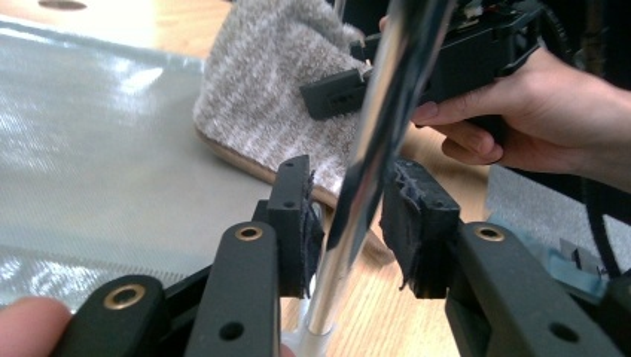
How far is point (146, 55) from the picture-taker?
0.323 metres

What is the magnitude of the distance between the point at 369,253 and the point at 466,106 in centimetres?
10.2

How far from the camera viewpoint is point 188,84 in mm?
298

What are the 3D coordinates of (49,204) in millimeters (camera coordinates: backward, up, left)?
(-167, -13, 138)

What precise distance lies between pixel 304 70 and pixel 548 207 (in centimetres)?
166.4

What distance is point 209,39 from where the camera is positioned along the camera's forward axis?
1.307ft

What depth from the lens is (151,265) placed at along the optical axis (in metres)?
0.151

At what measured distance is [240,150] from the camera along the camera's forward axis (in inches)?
8.03

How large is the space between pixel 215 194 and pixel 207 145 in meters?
0.051

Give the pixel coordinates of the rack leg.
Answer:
(375, 149)

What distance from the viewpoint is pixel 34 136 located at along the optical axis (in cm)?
20.4

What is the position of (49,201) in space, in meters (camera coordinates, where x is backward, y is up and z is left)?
(-0.168, -0.012, 0.139)

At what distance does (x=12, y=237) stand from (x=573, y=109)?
11.70 inches

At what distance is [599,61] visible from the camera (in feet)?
0.644

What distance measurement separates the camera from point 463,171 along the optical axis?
0.276 m

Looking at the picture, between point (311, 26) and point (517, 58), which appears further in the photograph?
point (311, 26)

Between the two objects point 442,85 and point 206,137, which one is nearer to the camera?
point 442,85

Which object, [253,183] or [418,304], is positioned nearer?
[418,304]
